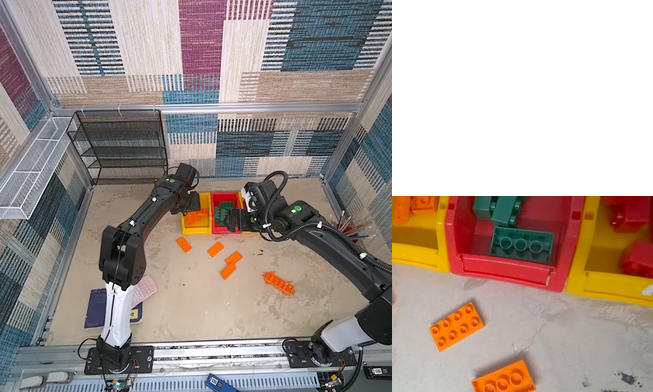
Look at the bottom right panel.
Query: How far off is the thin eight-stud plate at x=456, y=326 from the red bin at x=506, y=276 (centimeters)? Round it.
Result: 8 centimeters
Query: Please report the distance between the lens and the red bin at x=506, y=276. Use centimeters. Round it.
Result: 27 centimeters
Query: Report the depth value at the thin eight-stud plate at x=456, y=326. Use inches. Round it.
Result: 12 inches
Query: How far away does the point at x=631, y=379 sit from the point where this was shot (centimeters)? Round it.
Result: 30 centimeters
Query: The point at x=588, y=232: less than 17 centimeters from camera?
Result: no
